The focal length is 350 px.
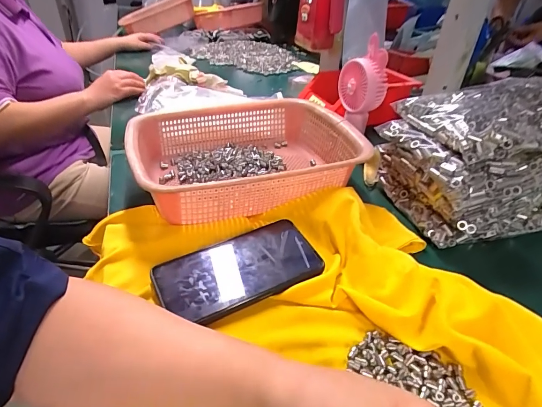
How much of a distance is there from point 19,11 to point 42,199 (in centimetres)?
42.3

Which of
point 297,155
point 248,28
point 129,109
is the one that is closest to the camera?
point 297,155

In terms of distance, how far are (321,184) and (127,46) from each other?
102.7cm

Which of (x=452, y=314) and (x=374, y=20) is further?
(x=374, y=20)

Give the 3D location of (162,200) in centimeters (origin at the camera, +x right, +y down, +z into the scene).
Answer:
(-12.2, -0.3, 38.2)

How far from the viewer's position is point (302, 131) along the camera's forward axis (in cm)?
58.2

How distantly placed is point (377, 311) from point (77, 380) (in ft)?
0.807

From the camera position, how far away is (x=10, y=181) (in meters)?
0.699

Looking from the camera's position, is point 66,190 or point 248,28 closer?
point 66,190

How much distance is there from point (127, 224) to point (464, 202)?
0.365 metres

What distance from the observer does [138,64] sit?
3.765 feet

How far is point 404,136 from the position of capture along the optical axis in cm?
43.9

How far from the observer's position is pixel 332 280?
34.5 centimetres

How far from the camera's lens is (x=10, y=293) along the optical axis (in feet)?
0.686

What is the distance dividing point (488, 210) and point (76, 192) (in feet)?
2.894

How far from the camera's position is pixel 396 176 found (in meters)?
0.473

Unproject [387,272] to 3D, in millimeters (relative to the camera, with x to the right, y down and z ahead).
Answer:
(108, 65, 344)

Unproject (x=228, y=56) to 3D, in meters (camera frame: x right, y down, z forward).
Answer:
(-0.137, -0.462, 1.096)

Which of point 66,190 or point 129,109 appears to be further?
point 66,190

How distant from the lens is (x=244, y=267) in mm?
349

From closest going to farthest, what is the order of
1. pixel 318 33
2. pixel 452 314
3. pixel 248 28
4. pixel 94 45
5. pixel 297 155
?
1. pixel 452 314
2. pixel 297 155
3. pixel 318 33
4. pixel 94 45
5. pixel 248 28

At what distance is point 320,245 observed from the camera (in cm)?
39.8

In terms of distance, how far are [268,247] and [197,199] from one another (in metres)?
0.093
